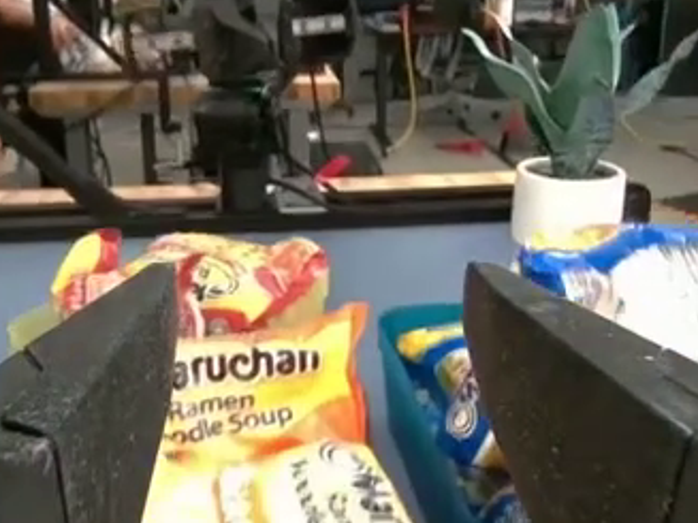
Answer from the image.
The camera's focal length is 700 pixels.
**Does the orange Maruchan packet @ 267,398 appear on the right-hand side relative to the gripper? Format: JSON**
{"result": false}

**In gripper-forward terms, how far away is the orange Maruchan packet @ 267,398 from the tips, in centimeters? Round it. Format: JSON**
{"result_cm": 14}

